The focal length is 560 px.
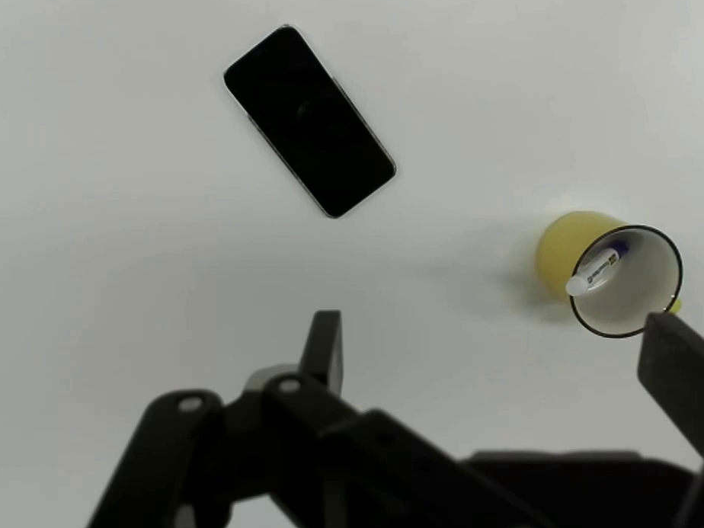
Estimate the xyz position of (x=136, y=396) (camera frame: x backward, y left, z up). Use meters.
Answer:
(-0.533, 0.199, -0.123)

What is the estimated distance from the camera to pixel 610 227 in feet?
1.40

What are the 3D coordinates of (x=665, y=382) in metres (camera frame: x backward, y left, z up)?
(-0.141, -0.082, -0.031)

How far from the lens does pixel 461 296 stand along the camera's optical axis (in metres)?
0.52

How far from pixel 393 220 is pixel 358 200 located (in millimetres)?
37

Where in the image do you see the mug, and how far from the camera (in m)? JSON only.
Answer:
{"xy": [564, 247], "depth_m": 0.456}

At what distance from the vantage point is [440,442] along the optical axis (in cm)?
57.2

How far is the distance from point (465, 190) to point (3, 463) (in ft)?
1.64

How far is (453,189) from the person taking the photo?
490mm

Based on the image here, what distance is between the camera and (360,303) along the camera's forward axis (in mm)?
517

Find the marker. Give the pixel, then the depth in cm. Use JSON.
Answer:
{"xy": [596, 270], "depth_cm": 42.9}

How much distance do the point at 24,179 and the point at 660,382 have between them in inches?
18.92

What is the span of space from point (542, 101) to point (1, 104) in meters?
0.43

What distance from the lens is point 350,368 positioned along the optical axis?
538 mm

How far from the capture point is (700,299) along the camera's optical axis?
1.772 feet

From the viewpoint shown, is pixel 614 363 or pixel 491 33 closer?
pixel 491 33

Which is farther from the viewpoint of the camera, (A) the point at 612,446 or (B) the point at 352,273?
(A) the point at 612,446

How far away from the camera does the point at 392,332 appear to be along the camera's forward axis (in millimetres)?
529

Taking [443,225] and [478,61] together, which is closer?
[478,61]
